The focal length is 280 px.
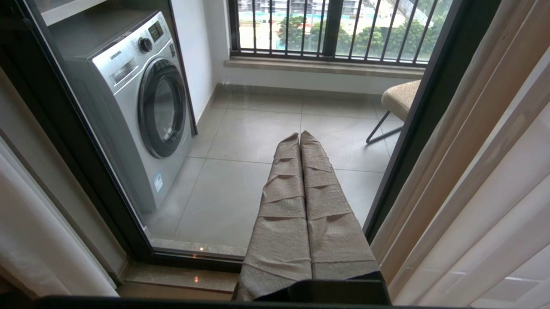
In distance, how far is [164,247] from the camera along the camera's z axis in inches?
41.05

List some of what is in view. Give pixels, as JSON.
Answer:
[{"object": "washing machine", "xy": [137, 103]}]

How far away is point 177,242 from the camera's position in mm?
1069
